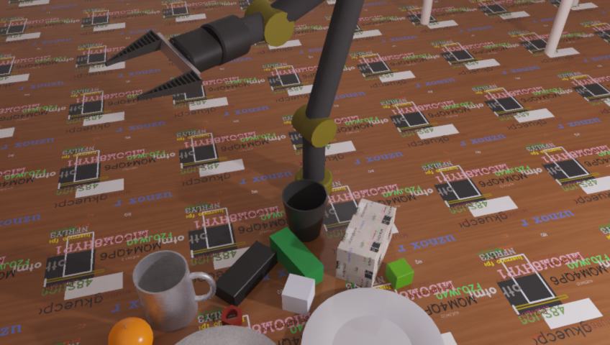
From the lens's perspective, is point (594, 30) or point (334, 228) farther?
point (594, 30)

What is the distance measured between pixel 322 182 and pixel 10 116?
2.666ft

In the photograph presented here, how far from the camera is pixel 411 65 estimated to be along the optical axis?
56.93 inches

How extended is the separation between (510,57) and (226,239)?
1.00m

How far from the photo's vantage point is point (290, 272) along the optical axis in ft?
2.99

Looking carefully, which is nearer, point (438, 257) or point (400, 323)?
point (400, 323)

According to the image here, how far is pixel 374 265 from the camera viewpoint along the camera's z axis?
0.84 meters

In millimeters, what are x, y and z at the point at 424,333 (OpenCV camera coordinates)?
(188, 252, 812)

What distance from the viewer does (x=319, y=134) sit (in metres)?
0.94

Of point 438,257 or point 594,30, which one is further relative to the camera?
point 594,30

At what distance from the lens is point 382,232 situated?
2.879 ft

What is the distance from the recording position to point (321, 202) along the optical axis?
3.142 feet

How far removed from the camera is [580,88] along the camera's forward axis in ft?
4.44

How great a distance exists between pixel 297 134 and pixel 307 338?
53.8 centimetres

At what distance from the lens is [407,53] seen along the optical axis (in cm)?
149.4

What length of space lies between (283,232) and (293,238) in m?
0.02

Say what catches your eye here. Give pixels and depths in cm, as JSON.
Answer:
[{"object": "block", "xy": [296, 256], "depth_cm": 88.9}]

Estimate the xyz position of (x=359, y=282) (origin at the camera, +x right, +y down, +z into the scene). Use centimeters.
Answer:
(9.3, 19.0, 88.9)
